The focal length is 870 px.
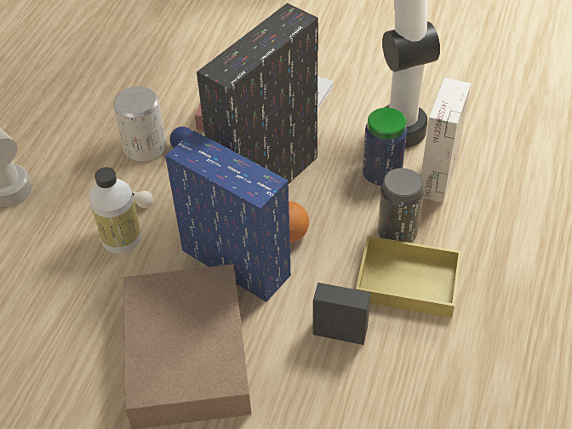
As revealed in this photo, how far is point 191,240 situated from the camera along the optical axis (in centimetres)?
129.9

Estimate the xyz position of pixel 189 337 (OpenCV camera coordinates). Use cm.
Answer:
(-13.0, 16.6, 117.6)

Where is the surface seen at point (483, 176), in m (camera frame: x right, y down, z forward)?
(0.320, -0.062, 1.430)

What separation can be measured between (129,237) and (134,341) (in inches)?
8.16

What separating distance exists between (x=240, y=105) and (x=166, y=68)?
18.69 inches

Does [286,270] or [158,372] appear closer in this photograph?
[158,372]

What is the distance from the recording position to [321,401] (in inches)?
46.19

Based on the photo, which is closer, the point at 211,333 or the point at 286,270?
the point at 211,333

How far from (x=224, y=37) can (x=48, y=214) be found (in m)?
0.515

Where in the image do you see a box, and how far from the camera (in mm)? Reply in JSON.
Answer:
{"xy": [231, 213], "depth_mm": 1171}

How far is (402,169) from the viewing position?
1.284 m

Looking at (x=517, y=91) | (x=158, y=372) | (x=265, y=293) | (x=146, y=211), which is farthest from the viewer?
(x=517, y=91)

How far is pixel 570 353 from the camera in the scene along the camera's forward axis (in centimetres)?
121.4

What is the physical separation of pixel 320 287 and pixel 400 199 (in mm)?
182

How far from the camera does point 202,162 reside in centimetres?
117.3

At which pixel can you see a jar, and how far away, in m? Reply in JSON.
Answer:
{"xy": [400, 205], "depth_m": 1.265}

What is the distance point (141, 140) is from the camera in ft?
4.680

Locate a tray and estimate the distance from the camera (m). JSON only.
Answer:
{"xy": [409, 276], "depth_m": 1.300}

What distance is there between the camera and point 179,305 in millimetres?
1210

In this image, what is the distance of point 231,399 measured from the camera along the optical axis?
1124 mm
